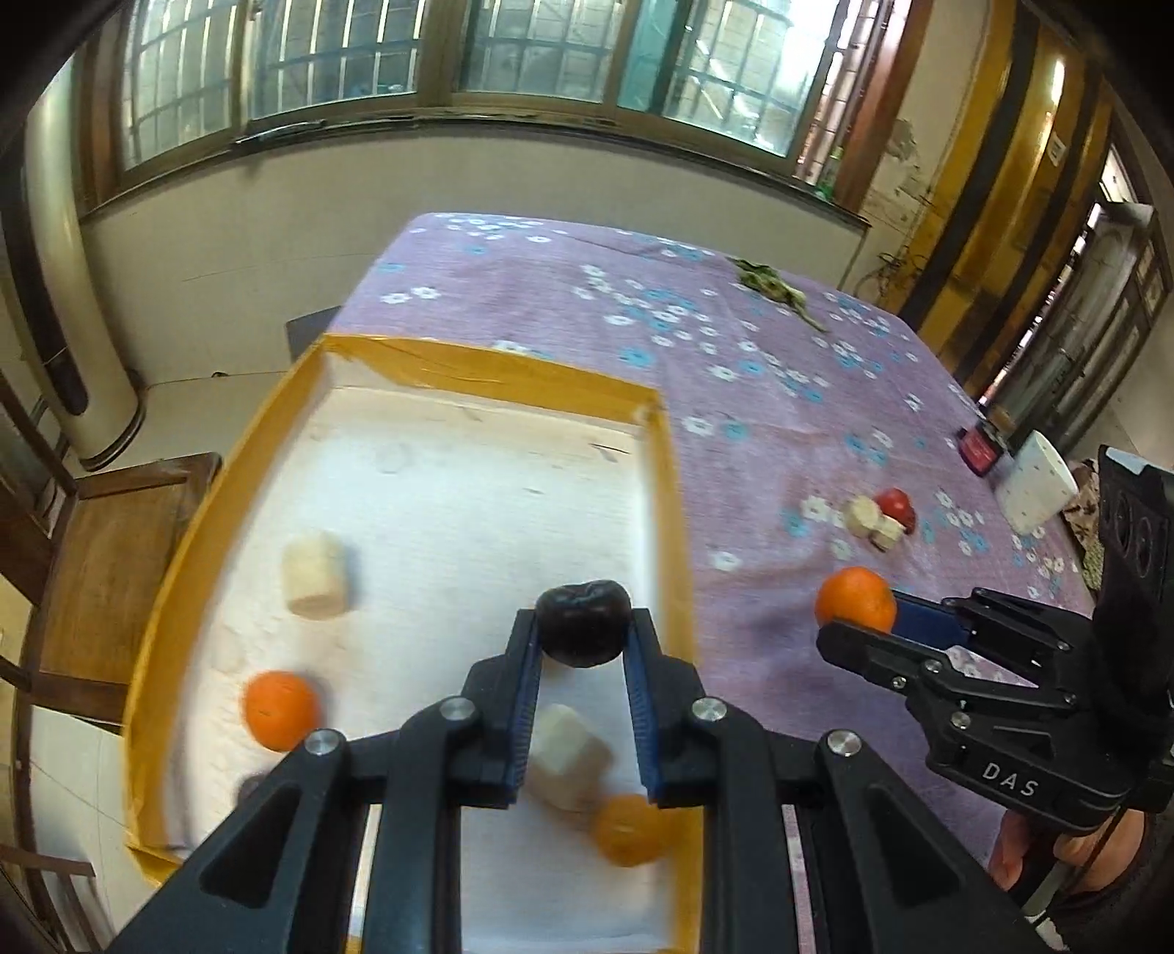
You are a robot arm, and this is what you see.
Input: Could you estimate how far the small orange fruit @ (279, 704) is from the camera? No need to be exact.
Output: ~13 centimetres
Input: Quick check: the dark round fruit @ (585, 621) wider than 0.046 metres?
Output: no
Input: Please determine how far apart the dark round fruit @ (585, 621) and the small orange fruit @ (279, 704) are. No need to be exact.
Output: ~13 centimetres
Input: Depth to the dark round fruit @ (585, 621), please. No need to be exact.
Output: ~11 centimetres
